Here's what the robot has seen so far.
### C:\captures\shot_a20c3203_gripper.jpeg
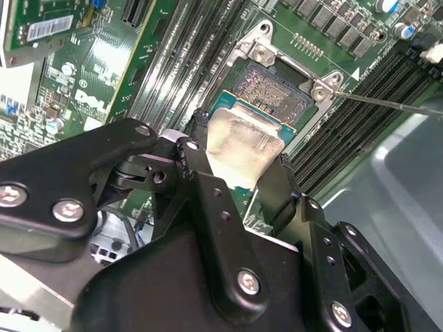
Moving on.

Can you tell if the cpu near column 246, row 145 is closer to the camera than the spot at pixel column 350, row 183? Yes
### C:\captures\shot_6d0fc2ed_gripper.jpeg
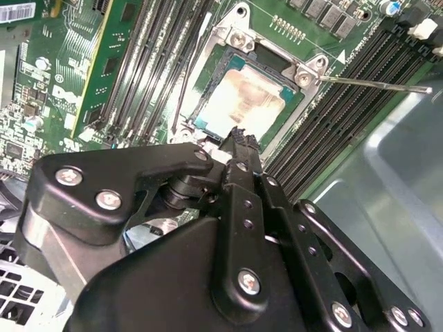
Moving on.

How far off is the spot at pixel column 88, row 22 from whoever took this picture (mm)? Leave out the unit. 154
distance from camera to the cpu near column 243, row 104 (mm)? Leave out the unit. 173
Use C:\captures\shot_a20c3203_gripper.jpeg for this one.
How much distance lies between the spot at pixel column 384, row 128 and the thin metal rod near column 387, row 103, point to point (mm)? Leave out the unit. 67
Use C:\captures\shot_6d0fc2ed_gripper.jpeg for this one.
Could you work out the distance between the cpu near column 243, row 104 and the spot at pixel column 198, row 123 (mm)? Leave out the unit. 33
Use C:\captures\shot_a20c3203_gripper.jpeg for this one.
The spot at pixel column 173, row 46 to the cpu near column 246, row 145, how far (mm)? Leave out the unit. 75
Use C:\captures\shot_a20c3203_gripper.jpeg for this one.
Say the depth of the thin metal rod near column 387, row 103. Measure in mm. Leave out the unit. 133
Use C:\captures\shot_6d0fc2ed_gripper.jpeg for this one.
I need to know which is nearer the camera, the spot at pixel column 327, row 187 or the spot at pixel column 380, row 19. spot at pixel column 380, row 19
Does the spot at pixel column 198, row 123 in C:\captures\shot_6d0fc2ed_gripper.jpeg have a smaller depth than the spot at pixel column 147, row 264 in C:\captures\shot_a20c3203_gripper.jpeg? No
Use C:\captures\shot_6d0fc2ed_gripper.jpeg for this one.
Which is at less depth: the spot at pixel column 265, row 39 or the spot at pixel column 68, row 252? spot at pixel column 68, row 252
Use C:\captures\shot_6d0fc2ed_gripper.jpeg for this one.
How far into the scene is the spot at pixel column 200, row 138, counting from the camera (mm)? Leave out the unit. 191
